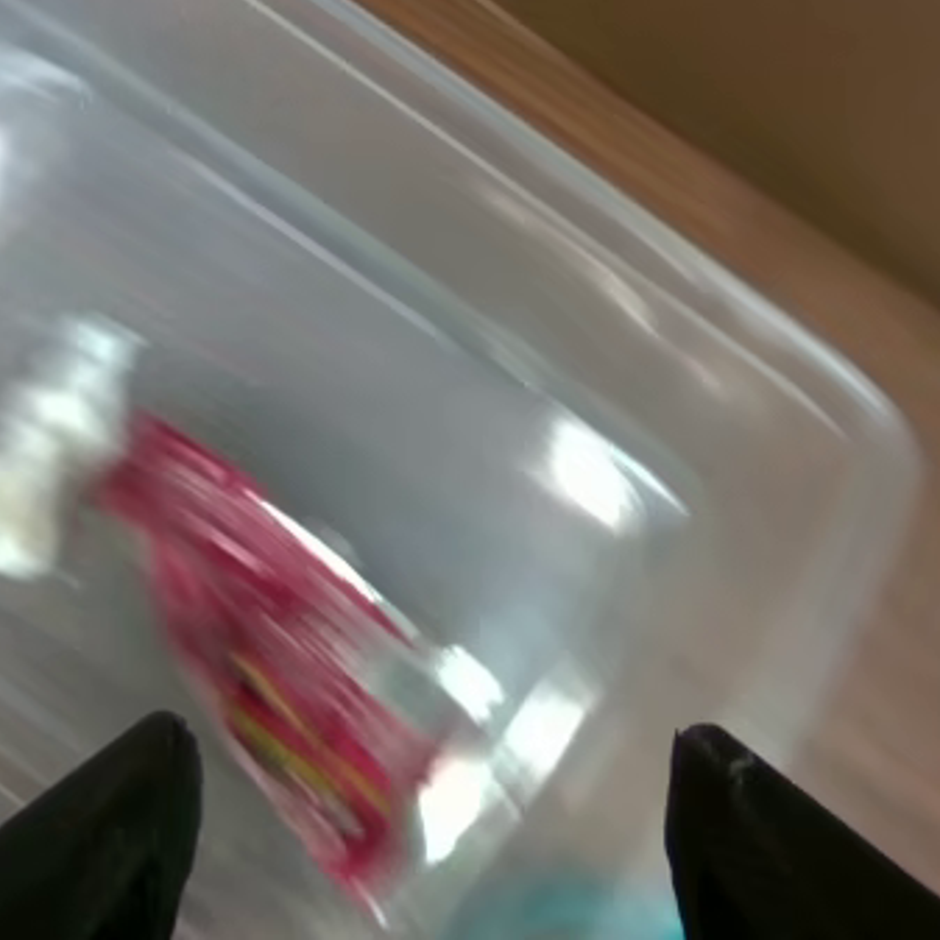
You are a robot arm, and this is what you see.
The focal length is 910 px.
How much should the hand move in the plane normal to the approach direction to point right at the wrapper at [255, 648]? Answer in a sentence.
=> In gripper coordinates, pointing the fingers straight at the wrapper at [255, 648] calls for a shift of 5.2 cm left and 9.7 cm down.
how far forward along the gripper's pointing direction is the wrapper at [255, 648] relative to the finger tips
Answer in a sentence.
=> For the fingertips to be even with the wrapper at [255, 648], the arm must advance 13.8 cm.
